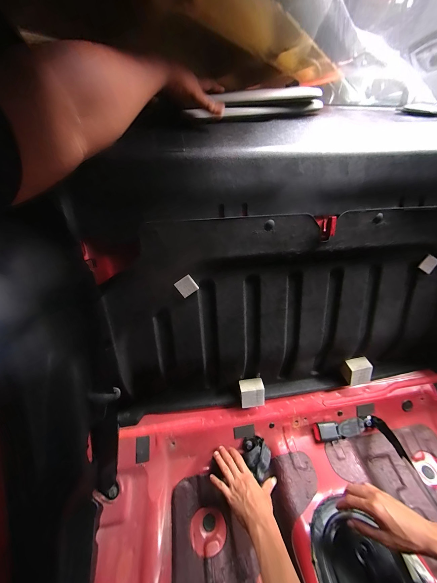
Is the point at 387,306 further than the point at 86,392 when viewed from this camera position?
Yes

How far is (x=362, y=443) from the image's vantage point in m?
0.701

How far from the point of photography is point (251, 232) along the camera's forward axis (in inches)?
19.38

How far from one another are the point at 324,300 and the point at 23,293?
2.176 feet

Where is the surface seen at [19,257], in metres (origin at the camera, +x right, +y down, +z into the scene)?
(-0.358, -0.062, 0.409)

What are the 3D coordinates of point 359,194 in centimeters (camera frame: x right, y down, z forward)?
(30.8, -21.3, 49.8)

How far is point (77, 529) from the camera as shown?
21.28 inches

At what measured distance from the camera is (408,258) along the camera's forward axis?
58.8 cm

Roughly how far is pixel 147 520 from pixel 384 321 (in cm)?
82.7

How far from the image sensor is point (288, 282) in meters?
0.565

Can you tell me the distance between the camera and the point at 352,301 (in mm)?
611

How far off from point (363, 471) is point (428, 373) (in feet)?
1.351

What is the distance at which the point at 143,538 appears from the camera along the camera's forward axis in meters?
0.561

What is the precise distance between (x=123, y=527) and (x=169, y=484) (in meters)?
0.131

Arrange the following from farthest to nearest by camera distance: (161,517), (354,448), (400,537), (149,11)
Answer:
(354,448) > (161,517) > (400,537) > (149,11)

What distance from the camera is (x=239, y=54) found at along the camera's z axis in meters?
0.608

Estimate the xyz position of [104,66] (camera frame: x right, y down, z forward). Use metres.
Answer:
(-0.135, -0.267, 0.270)

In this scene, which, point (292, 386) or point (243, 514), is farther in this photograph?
point (292, 386)

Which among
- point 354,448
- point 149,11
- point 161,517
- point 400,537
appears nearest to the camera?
point 149,11

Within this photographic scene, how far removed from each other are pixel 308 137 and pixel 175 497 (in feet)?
3.103

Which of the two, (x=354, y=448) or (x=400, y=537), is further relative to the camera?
(x=354, y=448)

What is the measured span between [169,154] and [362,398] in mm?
857

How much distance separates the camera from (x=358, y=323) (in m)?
0.637
